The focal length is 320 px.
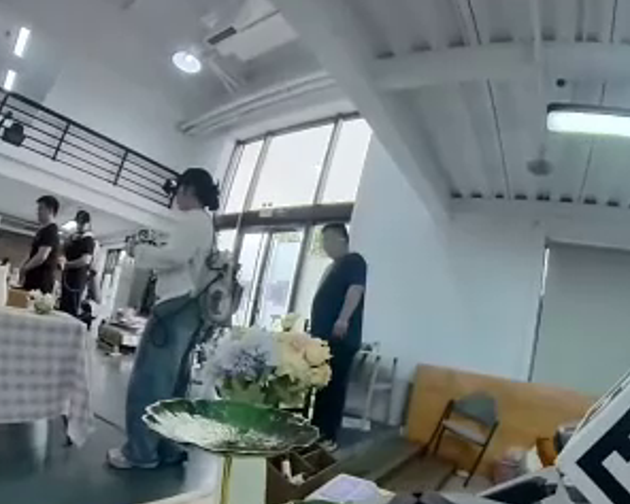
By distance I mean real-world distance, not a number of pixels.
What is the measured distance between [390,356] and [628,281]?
2681 millimetres

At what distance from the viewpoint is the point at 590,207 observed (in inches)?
103.07

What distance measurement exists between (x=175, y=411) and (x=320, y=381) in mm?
276

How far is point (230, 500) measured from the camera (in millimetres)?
453

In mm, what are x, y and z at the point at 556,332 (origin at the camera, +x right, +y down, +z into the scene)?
(2374, 704, 2532)

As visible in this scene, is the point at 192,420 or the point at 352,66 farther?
the point at 352,66

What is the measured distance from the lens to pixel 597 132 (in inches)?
56.43

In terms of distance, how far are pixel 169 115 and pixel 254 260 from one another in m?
3.35

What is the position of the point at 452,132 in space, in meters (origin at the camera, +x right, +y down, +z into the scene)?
(1.053, -1.022, 2.502)

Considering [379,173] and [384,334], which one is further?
[379,173]

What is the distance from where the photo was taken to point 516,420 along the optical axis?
2292 mm

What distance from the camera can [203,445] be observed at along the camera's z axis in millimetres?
232

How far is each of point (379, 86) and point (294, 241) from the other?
3000mm

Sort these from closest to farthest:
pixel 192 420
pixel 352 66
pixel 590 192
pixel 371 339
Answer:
1. pixel 192 420
2. pixel 352 66
3. pixel 590 192
4. pixel 371 339

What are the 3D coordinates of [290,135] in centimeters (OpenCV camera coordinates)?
(-44.8, -196.2, 564.7)

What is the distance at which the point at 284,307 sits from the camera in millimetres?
4587

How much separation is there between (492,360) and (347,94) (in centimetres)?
265.3

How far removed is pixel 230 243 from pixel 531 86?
15.723ft

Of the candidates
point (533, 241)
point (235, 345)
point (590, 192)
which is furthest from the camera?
point (533, 241)

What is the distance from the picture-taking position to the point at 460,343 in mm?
2936

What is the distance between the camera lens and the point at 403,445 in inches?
97.86

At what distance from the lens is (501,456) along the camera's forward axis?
2149mm

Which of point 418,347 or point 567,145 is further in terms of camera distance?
point 418,347
